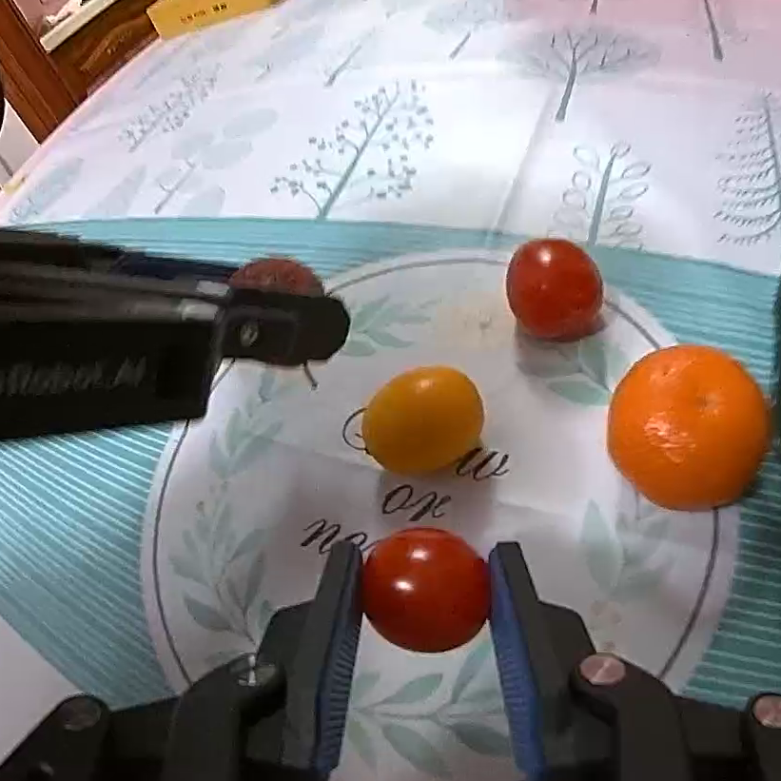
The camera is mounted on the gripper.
For my lab report, what is the width of the yellow tomato at (423,419)? Use m. A rough figure will do. Tell me briefly.
About 0.04 m across.
Would you say the red tomato at (423,578) or the yellow tomato at (423,419) is farther from the camera? Tell me briefly.
The yellow tomato, I'd say.
Find the distance between the yellow tomato at (423,419) and the red tomato at (423,578). Use m. A rough figure will do. Tell me briefly.
Somewhere around 0.06 m.
